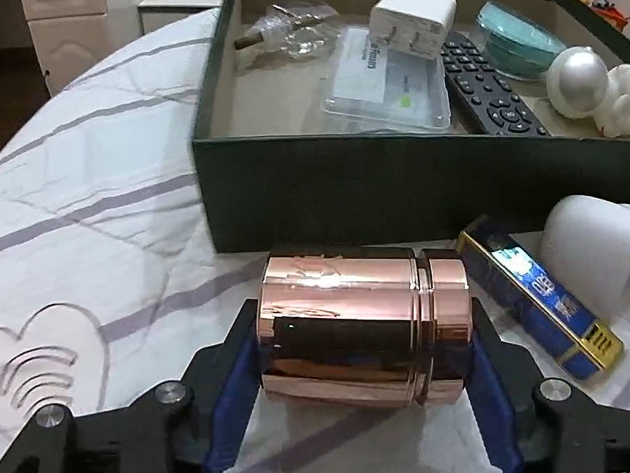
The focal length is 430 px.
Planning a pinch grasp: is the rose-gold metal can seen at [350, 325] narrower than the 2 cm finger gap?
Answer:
nope
